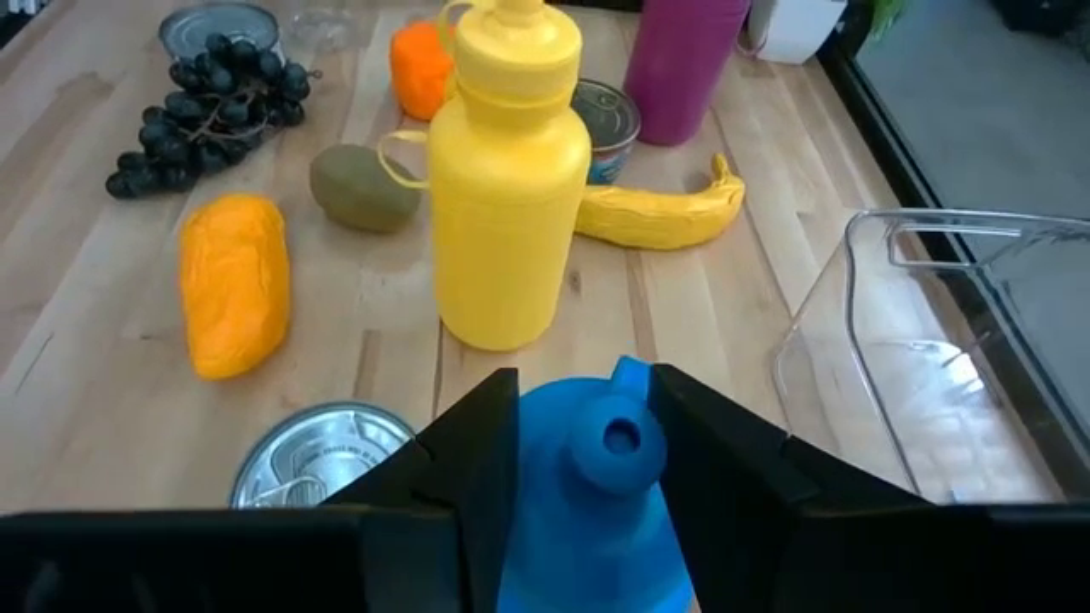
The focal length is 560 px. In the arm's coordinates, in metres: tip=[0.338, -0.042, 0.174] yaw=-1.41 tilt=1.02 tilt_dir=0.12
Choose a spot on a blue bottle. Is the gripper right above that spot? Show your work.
Blue bottle: at (596, 561)
Where the gripper would land: (596, 395)
Error right in the image: about -0.001 m
Error up in the image: about -0.029 m
Image right, in the arm's axes = (cos(yaw), sin(yaw)) = (cos(-1.41), sin(-1.41)) = (0.160, -0.987)
Image up, in the arm's axes = (-sin(yaw), cos(yaw)) = (0.987, 0.160)
Move = error right * image right + error up * image up = -0.001 * (0.160, -0.987) + (-0.029) * (0.987, 0.160) = (-0.029, -0.004) m
Goal = tip + move = (0.338, -0.042) + (-0.029, -0.004) = (0.309, -0.046) m
Length of the move = sqrt((-0.029)^2 + (-0.004)^2) = 0.029 m
Lined up (within 0.02 m)? 0.029 >= 0.02, so no
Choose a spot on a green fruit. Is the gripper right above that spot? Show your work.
Green fruit: at (361, 196)
Where the gripper would land: (596, 395)
Error right in the image: about -0.112 m
Error up in the image: about 0.207 m
Image right, in the arm's axes = (cos(yaw), sin(yaw)) = (cos(-1.41), sin(-1.41)) = (0.160, -0.987)
Image up, in the arm's axes = (-sin(yaw), cos(yaw)) = (0.987, 0.160)
Move = error right * image right + error up * image up = -0.112 * (0.160, -0.987) + 0.207 * (0.987, 0.160) = (0.186, 0.144) m
Goal = tip + move = (0.338, -0.042) + (0.186, 0.144) = (0.524, 0.102) m
Length of the move = sqrt(0.186^2 + 0.144^2) = 0.235 m
Lined up (within 0.02 m)? 0.235 >= 0.02, so no
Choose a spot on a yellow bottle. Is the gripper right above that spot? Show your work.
Yellow bottle: at (508, 138)
Where the gripper would land: (596, 395)
Error right in the image: about -0.022 m
Error up in the image: about 0.133 m
Image right, in the arm's axes = (cos(yaw), sin(yaw)) = (cos(-1.41), sin(-1.41)) = (0.160, -0.987)
Image up, in the arm's axes = (-sin(yaw), cos(yaw)) = (0.987, 0.160)
Move = error right * image right + error up * image up = -0.022 * (0.160, -0.987) + 0.133 * (0.987, 0.160) = (0.128, 0.043) m
Goal = tip + move = (0.338, -0.042) + (0.128, 0.043) = (0.466, 0.001) m
Length of the move = sqrt(0.128^2 + 0.043^2) = 0.135 m
Lined up (within 0.02 m)? 0.135 >= 0.02, so no
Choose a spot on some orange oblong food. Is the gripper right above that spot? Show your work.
Orange oblong food: at (235, 295)
Where the gripper would land: (596, 395)
Error right in the image: about -0.157 m
Error up in the image: about 0.121 m
Image right, in the arm's axes = (cos(yaw), sin(yaw)) = (cos(-1.41), sin(-1.41)) = (0.160, -0.987)
Image up, in the arm's axes = (-sin(yaw), cos(yaw)) = (0.987, 0.160)
Move = error right * image right + error up * image up = -0.157 * (0.160, -0.987) + 0.121 * (0.987, 0.160) = (0.094, 0.174) m
Goal = tip + move = (0.338, -0.042) + (0.094, 0.174) = (0.432, 0.132) m
Length of the move = sqrt(0.094^2 + 0.174^2) = 0.198 m
Lined up (within 0.02 m)? 0.198 >= 0.02, so no
